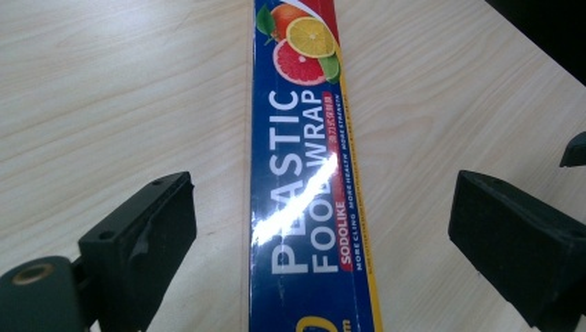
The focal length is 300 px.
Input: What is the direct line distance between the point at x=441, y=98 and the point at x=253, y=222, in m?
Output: 0.205 meters.
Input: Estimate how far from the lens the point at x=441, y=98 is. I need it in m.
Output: 0.247 meters.
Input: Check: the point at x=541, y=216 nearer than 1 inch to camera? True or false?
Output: False.
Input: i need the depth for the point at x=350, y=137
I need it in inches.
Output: 5.7 inches.
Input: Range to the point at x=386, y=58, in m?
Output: 0.252 meters.
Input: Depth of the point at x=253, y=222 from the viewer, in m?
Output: 0.117 meters.
